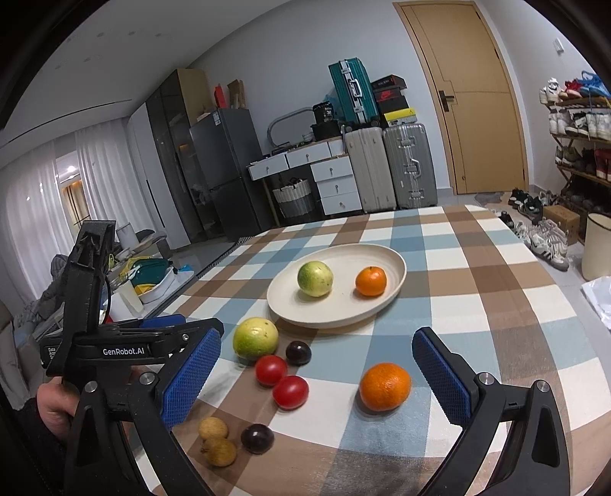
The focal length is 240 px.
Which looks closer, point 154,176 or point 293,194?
point 293,194

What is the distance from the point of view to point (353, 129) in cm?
173.6

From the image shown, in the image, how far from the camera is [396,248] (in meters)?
0.41

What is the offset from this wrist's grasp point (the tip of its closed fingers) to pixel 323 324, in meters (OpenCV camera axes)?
(0.007, 0.029, 0.121)

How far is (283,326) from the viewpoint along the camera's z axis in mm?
300

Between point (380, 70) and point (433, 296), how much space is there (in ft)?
7.82

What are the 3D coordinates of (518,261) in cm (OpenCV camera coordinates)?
(30.8, -0.5, 26.0)

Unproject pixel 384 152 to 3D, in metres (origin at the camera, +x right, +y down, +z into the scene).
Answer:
(0.543, -0.902, 1.676)

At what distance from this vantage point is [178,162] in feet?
8.08

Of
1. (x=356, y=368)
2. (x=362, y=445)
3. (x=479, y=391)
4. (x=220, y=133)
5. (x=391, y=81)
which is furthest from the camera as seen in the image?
(x=220, y=133)

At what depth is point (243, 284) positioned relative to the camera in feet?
1.47

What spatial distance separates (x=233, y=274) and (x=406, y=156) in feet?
5.50

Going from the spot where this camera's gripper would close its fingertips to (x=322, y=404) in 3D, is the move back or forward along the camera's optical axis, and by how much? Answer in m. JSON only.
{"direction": "forward", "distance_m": 0.054}

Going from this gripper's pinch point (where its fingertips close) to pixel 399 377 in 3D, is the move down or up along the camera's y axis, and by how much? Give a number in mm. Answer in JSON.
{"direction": "down", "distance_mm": 50}

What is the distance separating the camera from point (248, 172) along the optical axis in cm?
221.6

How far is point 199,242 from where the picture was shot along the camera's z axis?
119.32 inches

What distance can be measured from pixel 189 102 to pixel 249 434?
317.1cm

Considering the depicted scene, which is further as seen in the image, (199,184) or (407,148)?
(199,184)

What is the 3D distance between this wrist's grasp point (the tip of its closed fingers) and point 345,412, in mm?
101

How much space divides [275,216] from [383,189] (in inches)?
46.52

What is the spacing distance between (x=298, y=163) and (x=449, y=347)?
2054 mm

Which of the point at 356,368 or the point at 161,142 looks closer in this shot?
the point at 356,368

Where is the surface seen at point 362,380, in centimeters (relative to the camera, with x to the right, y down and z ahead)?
(3.7, 9.2, 16.7)

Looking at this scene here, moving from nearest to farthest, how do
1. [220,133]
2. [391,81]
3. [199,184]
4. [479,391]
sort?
[479,391] < [391,81] < [220,133] < [199,184]

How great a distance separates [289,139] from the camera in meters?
2.26

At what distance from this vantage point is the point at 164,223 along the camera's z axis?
3.01 m

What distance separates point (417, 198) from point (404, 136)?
520 millimetres
